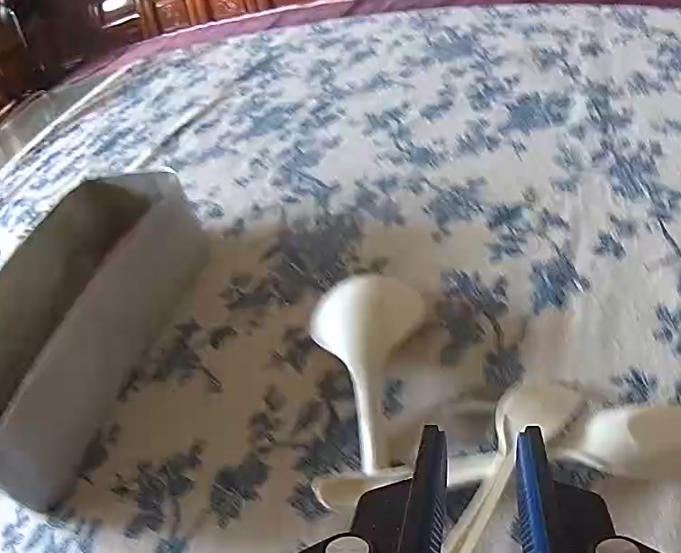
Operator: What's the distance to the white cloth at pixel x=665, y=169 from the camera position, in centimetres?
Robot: The camera is 29.1 cm from the white cloth at pixel x=665, y=169.
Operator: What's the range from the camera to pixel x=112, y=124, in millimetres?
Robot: Roughly 642 mm from the viewpoint.
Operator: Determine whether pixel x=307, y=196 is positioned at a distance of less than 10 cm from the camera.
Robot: No
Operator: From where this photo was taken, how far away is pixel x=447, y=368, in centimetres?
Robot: Its depth is about 23.3 cm.
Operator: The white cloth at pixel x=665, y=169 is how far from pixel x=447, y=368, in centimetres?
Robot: Close to 19.2 cm.
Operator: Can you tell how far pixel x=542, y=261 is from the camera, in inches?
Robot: It's about 10.4 in away.
